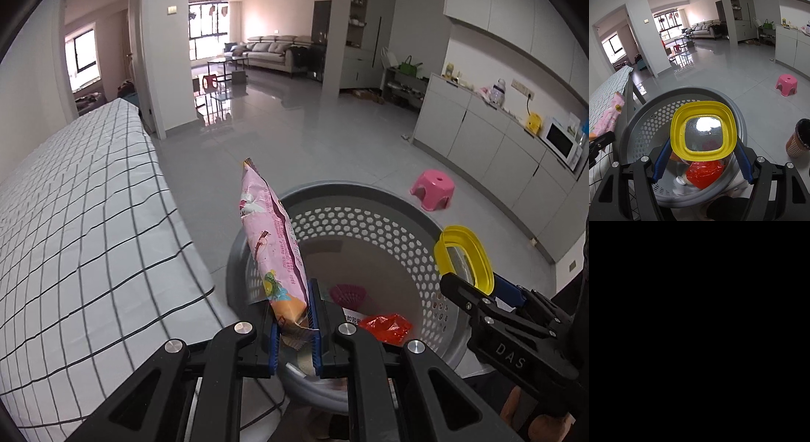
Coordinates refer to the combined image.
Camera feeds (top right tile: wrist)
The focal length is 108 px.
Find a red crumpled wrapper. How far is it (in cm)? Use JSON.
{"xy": [703, 171], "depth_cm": 21.1}
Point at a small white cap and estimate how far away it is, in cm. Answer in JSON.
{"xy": [680, 180], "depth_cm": 32.3}
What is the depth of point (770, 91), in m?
1.182
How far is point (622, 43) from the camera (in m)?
3.474
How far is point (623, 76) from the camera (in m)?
0.507
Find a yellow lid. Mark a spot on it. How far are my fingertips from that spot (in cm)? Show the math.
Where the fingertips would meet: at (703, 142), depth ≈ 12.9 cm
Yellow lid: at (703, 130), depth ≈ 11.8 cm
Forward = object depth - fingertip depth = 11.8 - 12.9 = -1.1 cm
Right of the fingertips ≈ 0.0 cm
Down from the fingertips ≈ -1.7 cm
Total distance = √(forward² + right² + down²) = √((-1.1)² + 0.0² + (-1.7)²) = 2.0 cm
